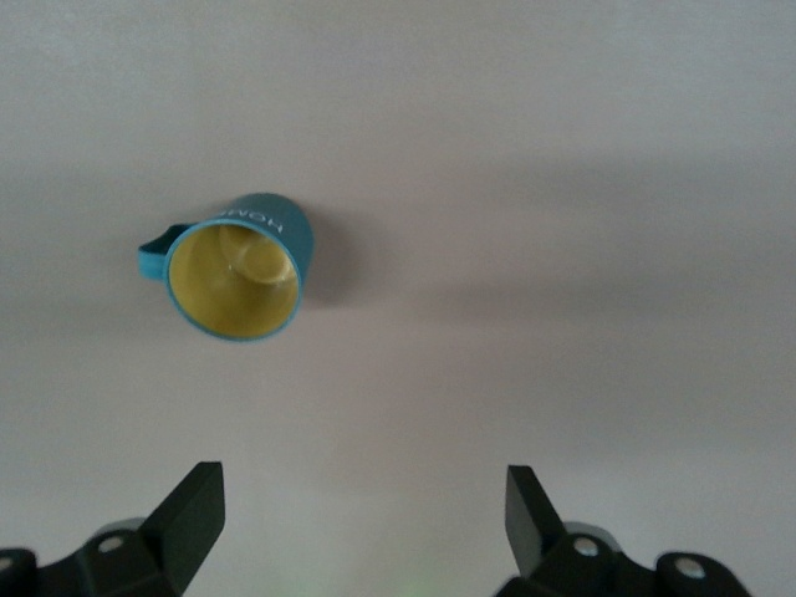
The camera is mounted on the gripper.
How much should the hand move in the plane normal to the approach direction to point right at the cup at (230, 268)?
124 millimeters left / 59 millimeters up
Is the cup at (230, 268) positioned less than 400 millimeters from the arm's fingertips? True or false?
True
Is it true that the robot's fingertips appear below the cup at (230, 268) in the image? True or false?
True
